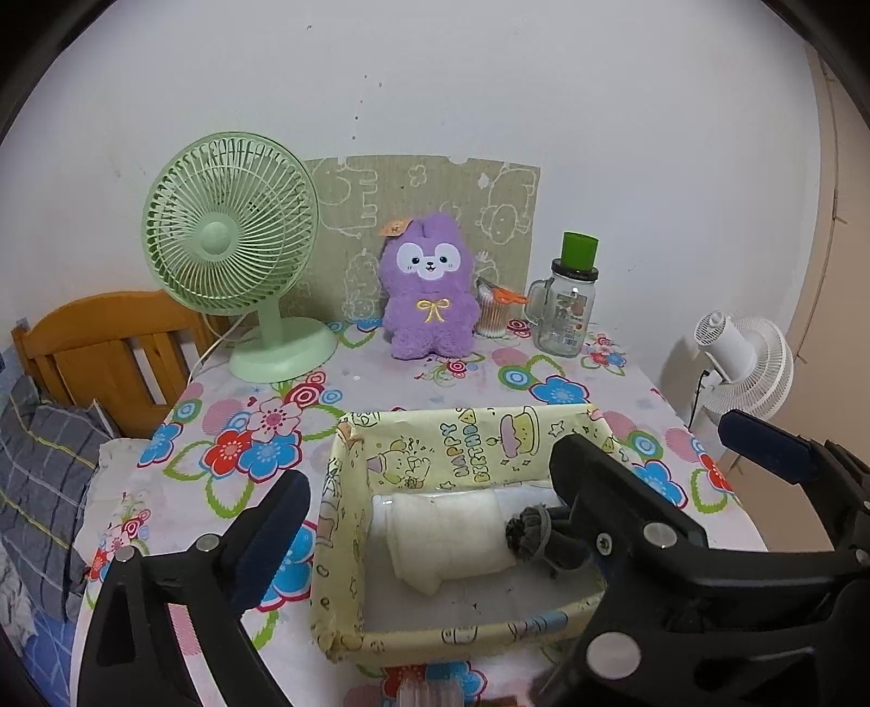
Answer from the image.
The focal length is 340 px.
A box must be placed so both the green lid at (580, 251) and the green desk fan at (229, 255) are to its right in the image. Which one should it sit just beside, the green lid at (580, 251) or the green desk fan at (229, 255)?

The green desk fan

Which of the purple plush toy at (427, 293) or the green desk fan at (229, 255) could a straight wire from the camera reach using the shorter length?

The green desk fan

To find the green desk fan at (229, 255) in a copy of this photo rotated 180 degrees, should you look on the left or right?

Right

